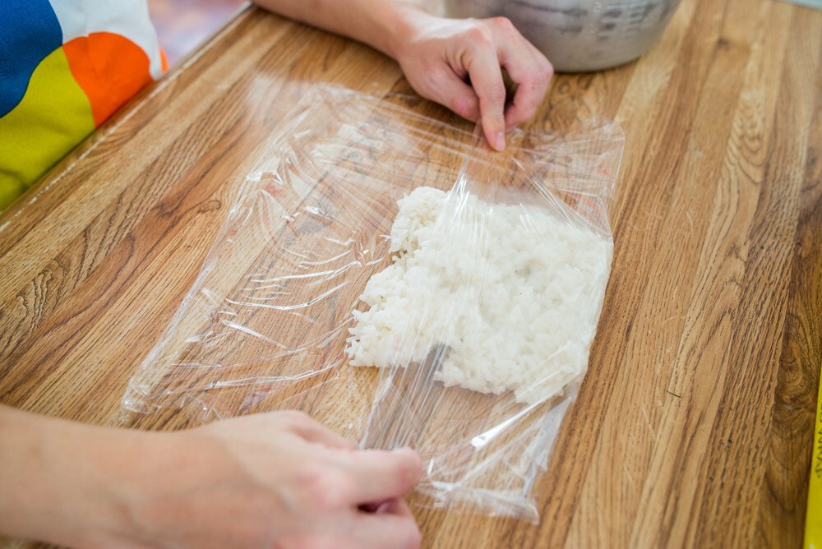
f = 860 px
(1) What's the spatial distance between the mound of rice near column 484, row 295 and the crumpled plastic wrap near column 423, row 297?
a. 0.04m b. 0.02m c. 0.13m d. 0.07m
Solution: a
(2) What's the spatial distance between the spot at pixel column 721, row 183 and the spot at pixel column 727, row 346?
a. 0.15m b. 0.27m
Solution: a
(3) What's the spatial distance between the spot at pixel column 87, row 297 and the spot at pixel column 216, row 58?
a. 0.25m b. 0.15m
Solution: a
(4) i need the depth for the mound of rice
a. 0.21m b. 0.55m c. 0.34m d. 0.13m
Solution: b
